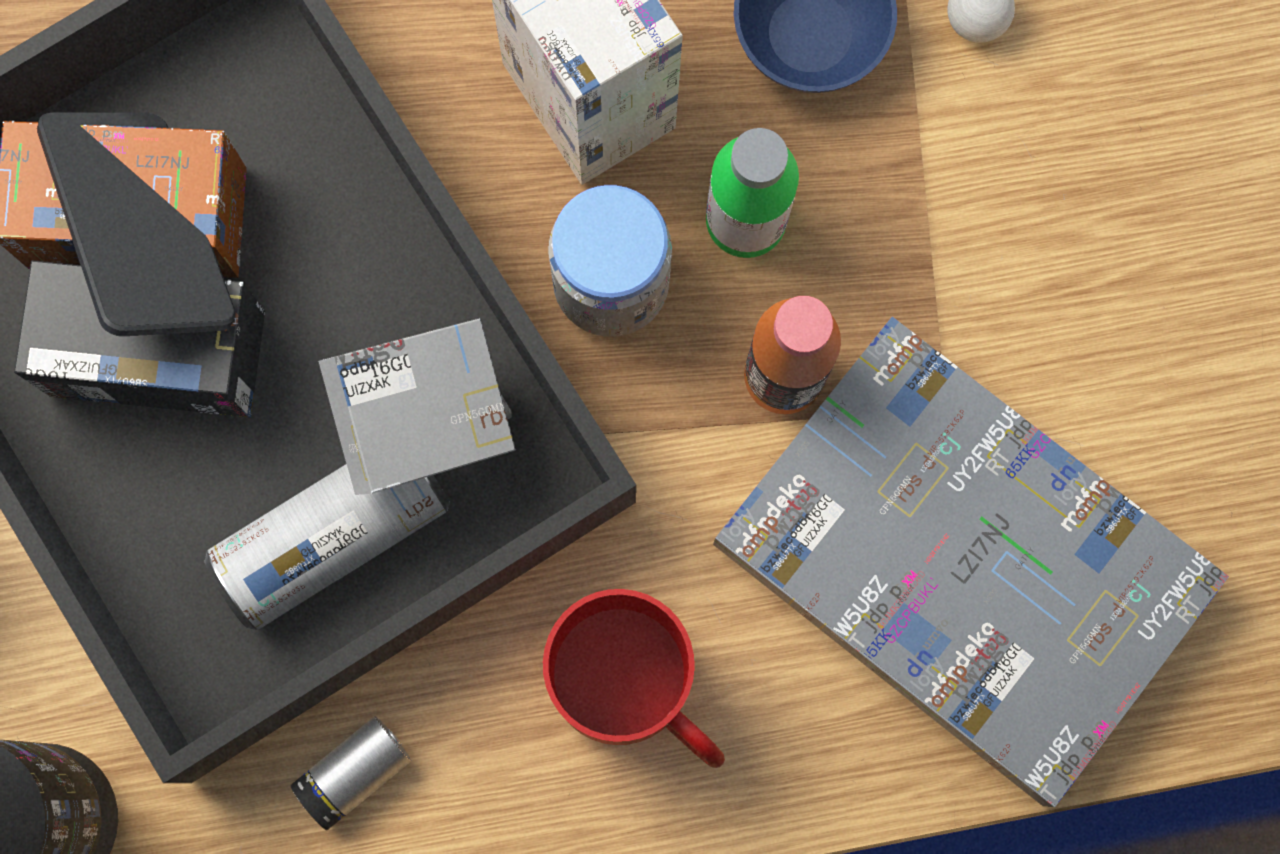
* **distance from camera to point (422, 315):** 125.7 centimetres.
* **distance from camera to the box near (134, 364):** 117.4 centimetres.
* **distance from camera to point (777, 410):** 124.2 centimetres.
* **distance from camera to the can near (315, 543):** 118.1 centimetres.
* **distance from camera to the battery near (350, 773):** 118.5 centimetres.
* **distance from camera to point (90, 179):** 117.7 centimetres.
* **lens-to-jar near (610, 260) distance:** 116.5 centimetres.
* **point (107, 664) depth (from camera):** 115.0 centimetres.
